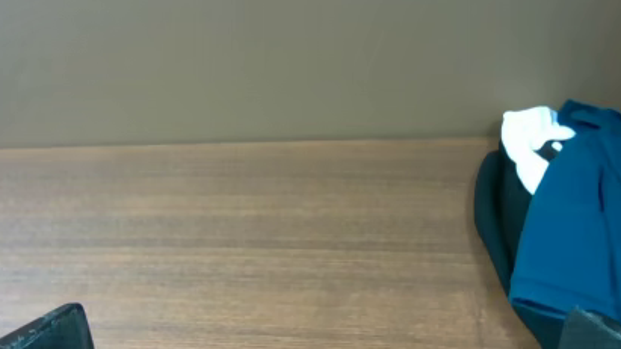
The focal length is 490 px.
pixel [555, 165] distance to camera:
46.6 centimeters
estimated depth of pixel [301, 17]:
56.3 centimeters
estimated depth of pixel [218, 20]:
57.8 centimeters
